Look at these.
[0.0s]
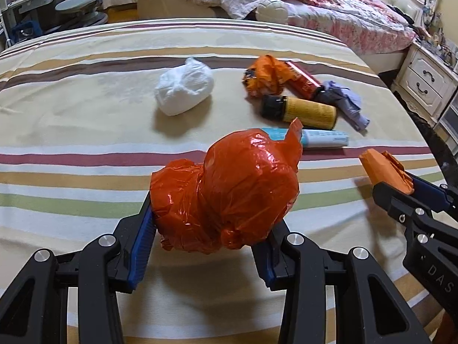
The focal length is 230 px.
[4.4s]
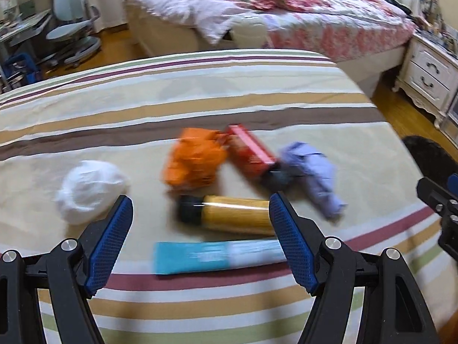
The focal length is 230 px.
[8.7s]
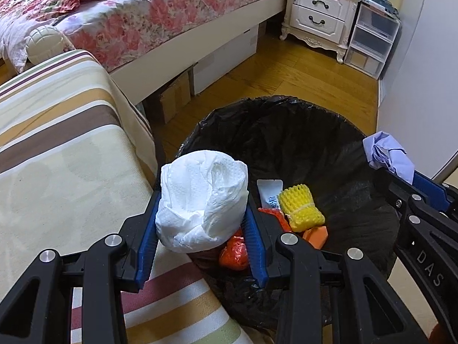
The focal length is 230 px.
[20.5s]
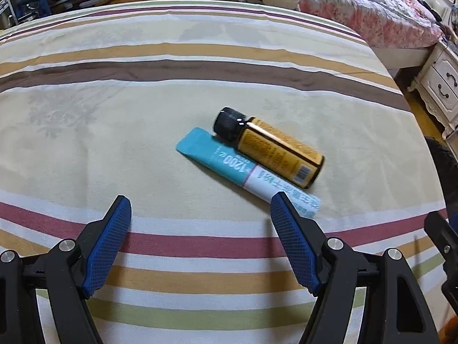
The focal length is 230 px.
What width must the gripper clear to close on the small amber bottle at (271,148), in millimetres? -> 24
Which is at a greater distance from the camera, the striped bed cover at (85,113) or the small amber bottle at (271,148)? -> striped bed cover
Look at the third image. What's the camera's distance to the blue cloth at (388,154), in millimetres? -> 126
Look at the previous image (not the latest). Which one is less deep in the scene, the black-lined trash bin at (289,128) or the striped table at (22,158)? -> striped table
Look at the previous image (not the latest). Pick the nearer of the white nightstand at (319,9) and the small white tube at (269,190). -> small white tube
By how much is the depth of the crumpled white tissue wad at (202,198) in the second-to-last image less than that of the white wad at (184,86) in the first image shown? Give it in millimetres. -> 79
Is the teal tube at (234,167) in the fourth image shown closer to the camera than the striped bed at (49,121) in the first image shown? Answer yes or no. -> Yes.
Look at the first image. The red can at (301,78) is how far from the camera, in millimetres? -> 220
